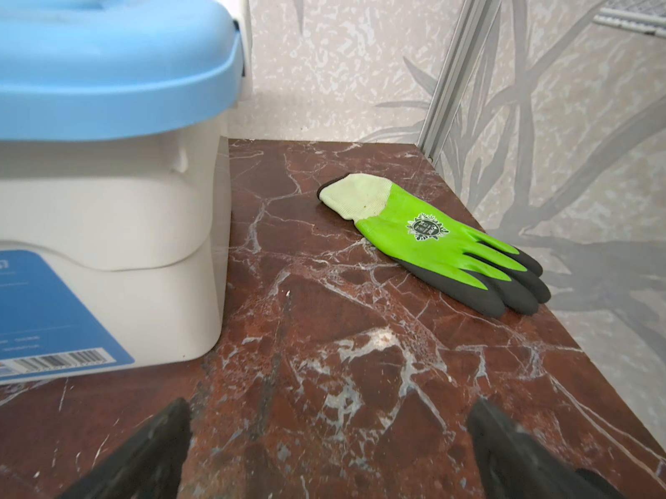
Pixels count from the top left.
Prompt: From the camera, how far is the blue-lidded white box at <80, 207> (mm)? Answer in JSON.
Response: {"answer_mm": 95}

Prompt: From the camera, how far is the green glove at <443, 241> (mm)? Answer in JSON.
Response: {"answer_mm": 292}

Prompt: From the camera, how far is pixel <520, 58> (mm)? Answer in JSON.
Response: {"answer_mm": 361}

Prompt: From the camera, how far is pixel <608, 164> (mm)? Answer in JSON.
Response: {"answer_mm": 277}

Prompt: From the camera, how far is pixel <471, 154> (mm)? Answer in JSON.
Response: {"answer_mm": 449}

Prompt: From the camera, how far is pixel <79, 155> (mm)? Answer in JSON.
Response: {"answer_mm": 83}

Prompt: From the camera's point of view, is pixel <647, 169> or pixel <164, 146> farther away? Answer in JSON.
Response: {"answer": "pixel <647, 169>"}

